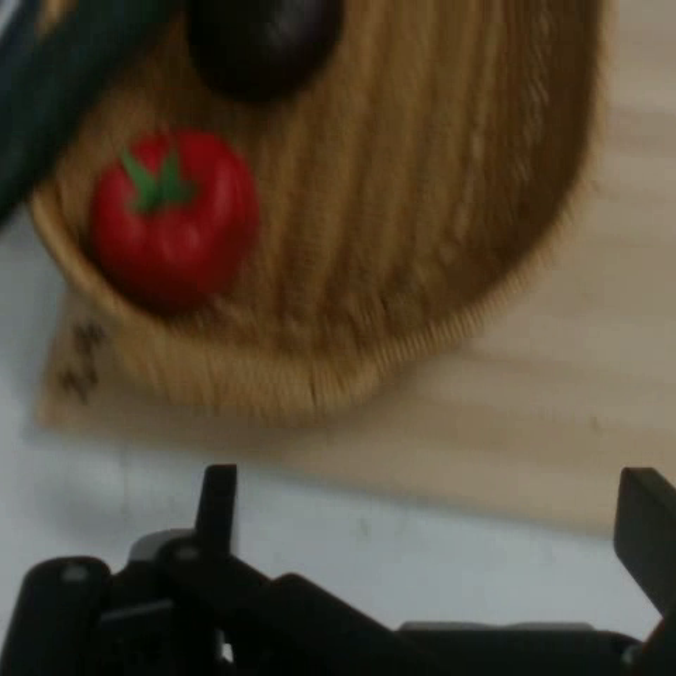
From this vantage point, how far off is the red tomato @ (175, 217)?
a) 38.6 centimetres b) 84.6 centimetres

a

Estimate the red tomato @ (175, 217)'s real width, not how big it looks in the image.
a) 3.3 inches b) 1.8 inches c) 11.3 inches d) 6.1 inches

a

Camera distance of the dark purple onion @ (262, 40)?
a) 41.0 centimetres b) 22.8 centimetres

a

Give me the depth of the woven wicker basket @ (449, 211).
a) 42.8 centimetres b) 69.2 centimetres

a

